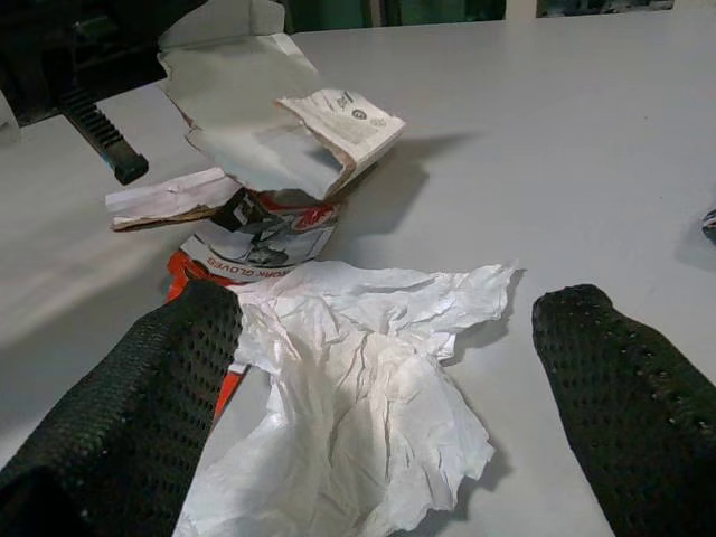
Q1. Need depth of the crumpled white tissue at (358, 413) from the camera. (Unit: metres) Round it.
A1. 0.13

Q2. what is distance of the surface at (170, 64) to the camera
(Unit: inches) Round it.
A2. 8

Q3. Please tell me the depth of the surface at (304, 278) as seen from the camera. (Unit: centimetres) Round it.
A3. 18

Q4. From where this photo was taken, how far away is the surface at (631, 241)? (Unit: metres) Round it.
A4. 0.18

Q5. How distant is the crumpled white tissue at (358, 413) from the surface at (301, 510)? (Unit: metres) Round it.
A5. 0.03

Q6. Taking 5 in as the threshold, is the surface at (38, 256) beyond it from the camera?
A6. yes

